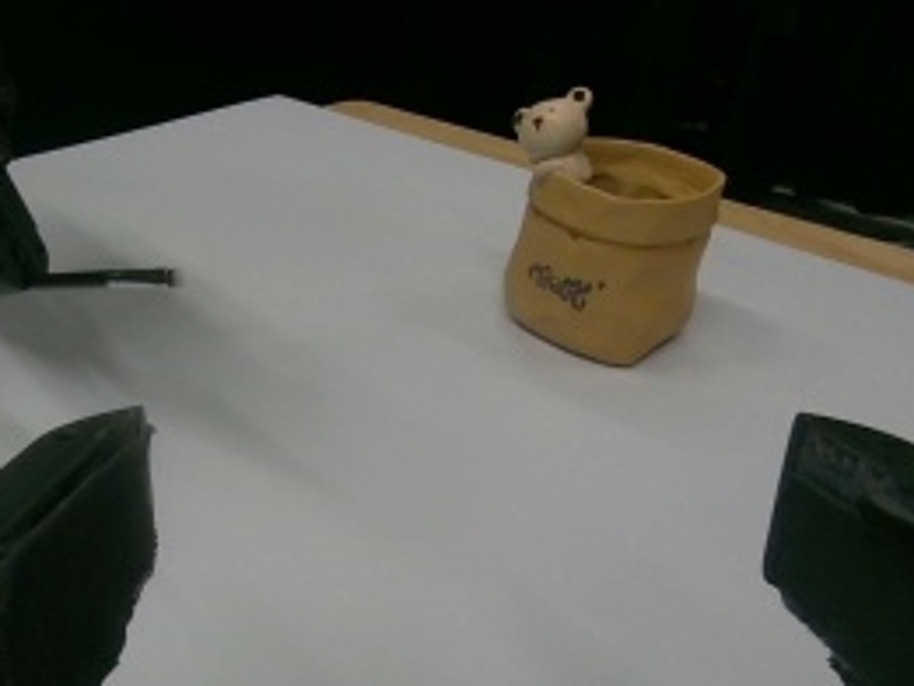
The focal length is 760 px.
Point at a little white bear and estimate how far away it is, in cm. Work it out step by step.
Location: (551, 120)
Edges: (551, 101), (555, 171)
Apparent span = √((555 − 551)² + (171 − 101)²) = 70 px
True span ≈ 2.7 cm
Depth = focal length × true span / apparent span = 760 × 2.7 / 70 = 29.3 cm
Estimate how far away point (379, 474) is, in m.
0.28
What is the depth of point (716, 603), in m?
0.23
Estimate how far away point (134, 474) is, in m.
0.09
